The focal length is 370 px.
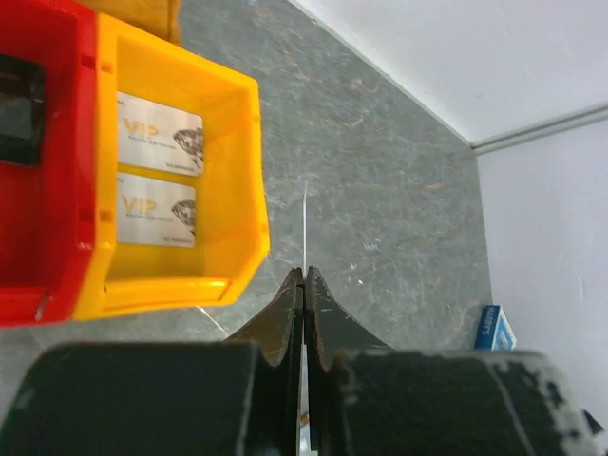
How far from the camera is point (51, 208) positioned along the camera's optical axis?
22.0 cm

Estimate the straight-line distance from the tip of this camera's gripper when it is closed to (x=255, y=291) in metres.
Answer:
0.225

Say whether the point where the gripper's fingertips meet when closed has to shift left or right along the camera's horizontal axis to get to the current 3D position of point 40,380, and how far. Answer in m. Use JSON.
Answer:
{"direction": "left", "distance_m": 0.021}

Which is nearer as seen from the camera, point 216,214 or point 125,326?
point 125,326

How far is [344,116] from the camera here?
20.63 inches

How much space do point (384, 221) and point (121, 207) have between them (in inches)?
14.73

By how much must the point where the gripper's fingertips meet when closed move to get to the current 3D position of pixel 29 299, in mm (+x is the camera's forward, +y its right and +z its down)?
(50, -149, 18)

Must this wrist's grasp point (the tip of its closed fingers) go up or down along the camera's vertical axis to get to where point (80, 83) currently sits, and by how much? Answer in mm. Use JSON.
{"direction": "up", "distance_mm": 100}

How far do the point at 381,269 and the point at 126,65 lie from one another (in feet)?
1.305

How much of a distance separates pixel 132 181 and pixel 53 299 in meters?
0.112

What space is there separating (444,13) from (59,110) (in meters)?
0.528

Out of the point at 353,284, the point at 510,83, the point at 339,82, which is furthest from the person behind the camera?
the point at 510,83

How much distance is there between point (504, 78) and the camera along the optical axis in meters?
0.687

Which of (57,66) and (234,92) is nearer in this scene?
(57,66)

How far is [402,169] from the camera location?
62.1 cm

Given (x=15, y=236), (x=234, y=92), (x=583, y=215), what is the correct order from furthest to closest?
1. (x=583, y=215)
2. (x=234, y=92)
3. (x=15, y=236)

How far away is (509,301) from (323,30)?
0.698 m

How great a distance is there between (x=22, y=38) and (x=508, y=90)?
77.1 cm

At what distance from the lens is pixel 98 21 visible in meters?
0.214

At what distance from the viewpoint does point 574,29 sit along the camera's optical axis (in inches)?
22.66

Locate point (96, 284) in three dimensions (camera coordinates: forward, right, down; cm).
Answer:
(21.2, -12.3, 3.2)

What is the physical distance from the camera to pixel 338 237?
47.0 cm

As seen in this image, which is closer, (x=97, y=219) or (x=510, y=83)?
(x=97, y=219)

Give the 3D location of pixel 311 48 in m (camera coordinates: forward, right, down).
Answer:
(0.492, 0.002, -0.239)

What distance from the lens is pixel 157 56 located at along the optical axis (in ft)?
0.811

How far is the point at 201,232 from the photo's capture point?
32.3 cm

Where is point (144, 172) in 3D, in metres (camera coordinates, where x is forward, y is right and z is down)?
(0.296, -0.132, -0.045)
